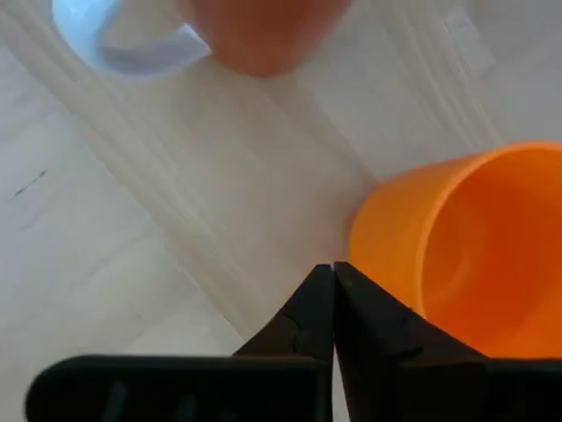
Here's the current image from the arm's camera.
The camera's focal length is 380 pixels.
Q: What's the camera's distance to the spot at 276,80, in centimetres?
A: Roughly 20.3 cm from the viewpoint.
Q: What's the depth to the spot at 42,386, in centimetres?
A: Its depth is about 3.6 cm.
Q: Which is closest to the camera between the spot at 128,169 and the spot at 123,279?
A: The spot at 128,169, it seems.
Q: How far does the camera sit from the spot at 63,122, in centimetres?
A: The depth is 23.6 cm.
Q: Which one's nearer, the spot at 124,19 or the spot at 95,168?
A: I'd say the spot at 124,19.
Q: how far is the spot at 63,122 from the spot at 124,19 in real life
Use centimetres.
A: Close to 8.0 cm.
